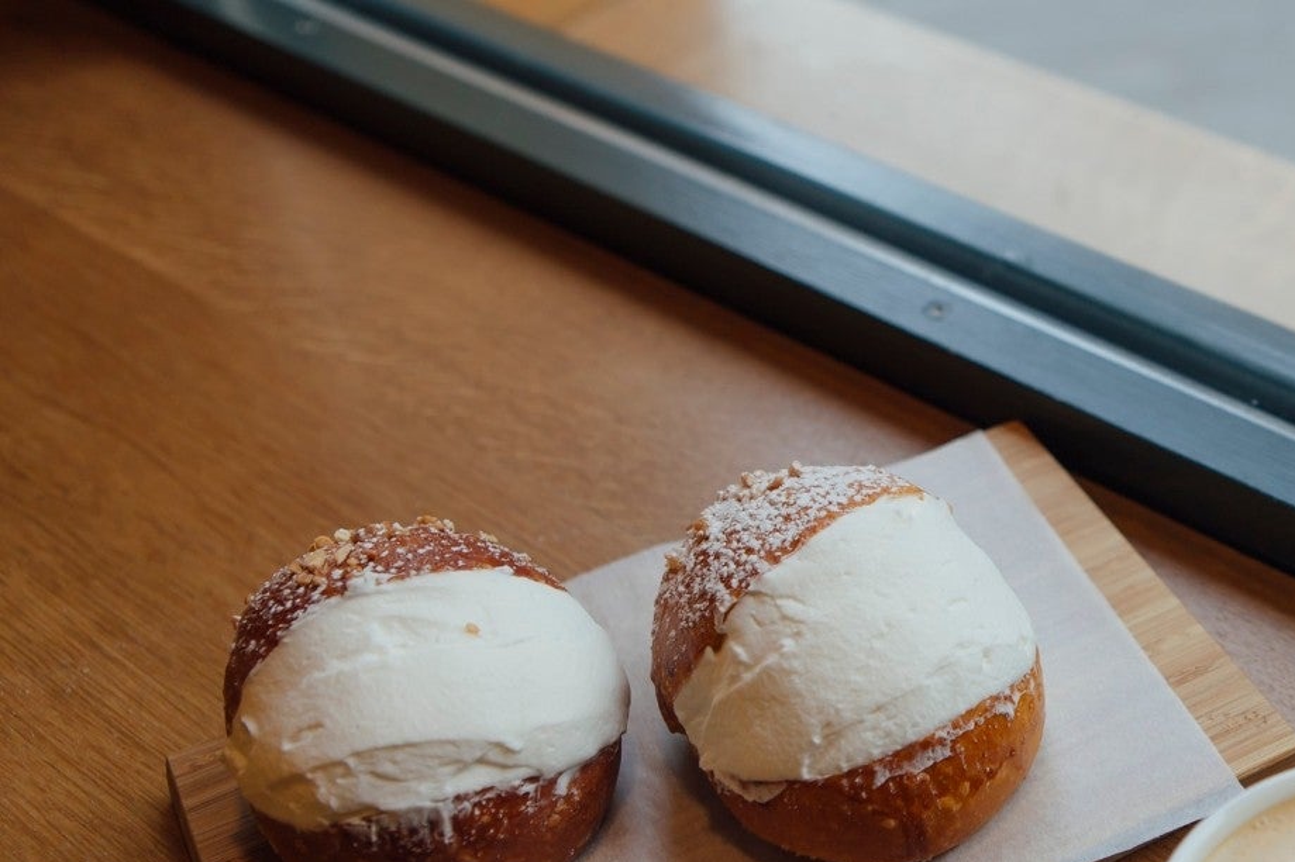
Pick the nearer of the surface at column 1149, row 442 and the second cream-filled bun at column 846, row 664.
The second cream-filled bun at column 846, row 664, it seems.
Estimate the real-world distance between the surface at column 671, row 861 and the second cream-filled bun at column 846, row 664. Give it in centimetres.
That's roughly 6.6 cm.
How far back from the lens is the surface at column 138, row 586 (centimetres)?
About 62.0 cm from the camera.
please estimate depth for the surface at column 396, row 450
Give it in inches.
It's about 26.1 in away.
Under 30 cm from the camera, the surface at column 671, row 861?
No.
